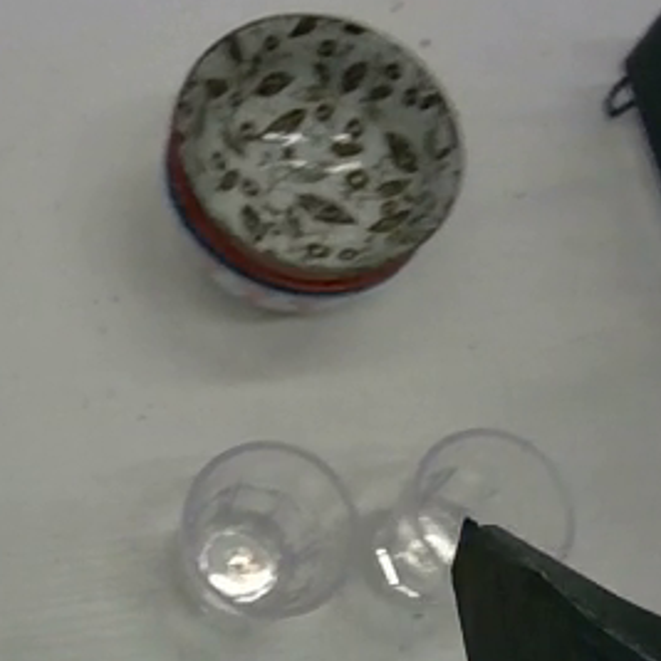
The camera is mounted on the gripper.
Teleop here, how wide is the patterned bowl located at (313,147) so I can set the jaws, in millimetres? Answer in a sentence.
To fit around the patterned bowl located at (313,147), the fingers should spread 118 millimetres.
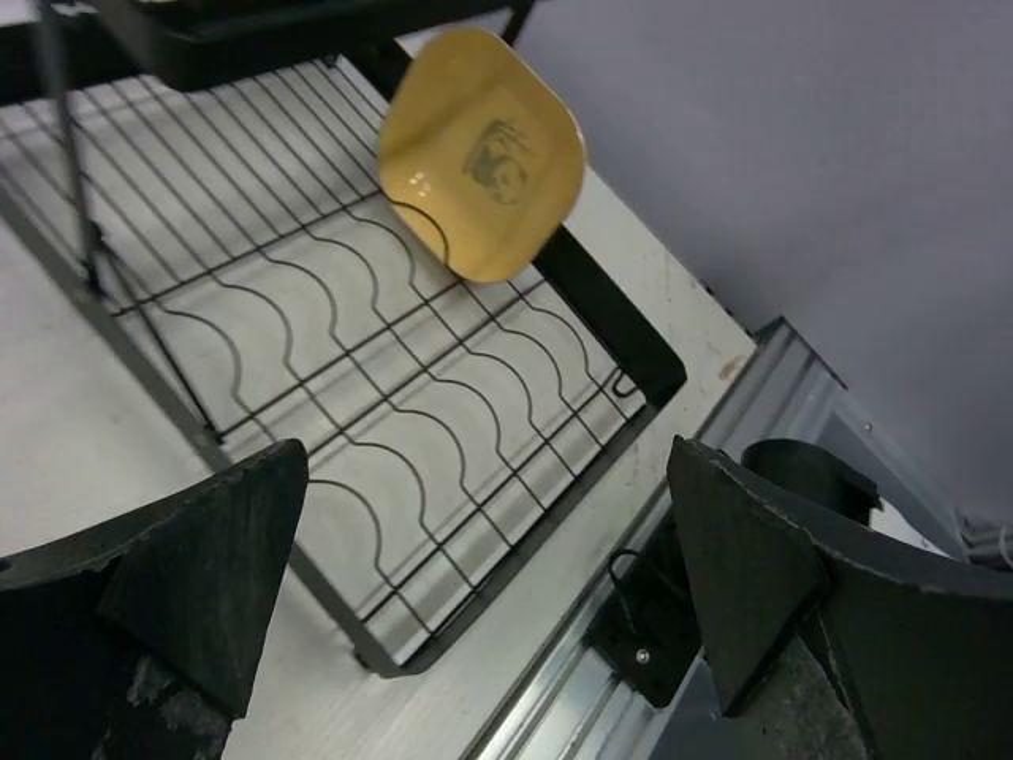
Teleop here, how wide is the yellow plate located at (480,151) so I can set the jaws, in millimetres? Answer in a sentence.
To fit around the yellow plate located at (480,151), the fingers should spread 139 millimetres.
